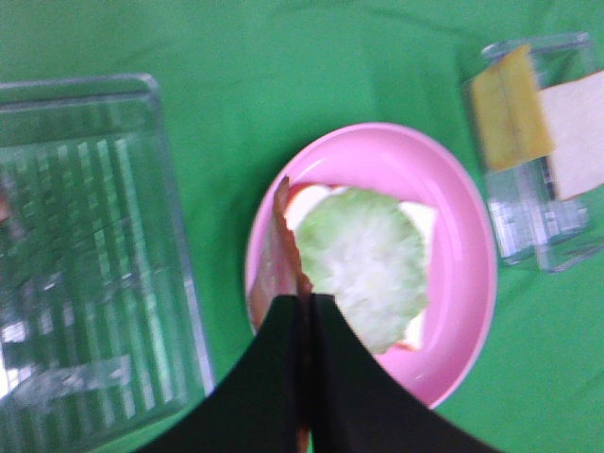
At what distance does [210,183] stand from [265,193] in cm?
4.0

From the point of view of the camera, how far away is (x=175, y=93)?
1.021 feet

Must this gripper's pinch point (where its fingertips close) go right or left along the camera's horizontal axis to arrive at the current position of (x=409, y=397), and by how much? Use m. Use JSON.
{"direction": "right", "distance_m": 0.017}

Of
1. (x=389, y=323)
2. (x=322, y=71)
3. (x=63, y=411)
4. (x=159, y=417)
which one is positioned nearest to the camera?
(x=63, y=411)

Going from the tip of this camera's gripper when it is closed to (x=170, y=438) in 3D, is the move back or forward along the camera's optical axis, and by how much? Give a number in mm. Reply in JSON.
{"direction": "back", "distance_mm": 59}

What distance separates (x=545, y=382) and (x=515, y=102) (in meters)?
0.258

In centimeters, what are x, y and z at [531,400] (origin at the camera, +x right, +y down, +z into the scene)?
(20.8, 17.5, 42.3)

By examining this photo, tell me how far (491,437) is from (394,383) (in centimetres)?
38.6

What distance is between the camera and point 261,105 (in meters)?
0.338

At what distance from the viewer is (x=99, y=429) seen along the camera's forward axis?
0.868 feet

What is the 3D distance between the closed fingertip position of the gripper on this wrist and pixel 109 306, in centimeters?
19.4

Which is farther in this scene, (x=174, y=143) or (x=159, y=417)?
(x=174, y=143)

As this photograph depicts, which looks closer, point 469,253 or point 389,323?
point 389,323

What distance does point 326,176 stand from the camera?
0.339m

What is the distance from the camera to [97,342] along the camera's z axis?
10.65 inches

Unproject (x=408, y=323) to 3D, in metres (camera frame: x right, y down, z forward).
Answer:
(0.078, 0.085, 0.339)

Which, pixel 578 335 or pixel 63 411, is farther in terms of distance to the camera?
pixel 578 335

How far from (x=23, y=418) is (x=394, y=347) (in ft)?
0.799

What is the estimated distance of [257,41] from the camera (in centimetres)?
34.2

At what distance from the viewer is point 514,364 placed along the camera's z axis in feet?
1.373

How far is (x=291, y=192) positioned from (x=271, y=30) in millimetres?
126

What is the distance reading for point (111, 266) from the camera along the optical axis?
0.919 feet

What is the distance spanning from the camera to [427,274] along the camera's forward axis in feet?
1.150

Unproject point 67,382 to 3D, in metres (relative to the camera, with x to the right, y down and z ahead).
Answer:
(-0.129, 0.098, 0.261)

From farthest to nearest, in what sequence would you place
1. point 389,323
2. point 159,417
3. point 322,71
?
point 322,71 > point 389,323 > point 159,417

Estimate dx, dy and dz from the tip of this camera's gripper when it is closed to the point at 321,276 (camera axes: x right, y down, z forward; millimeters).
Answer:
(14, 16, 189)
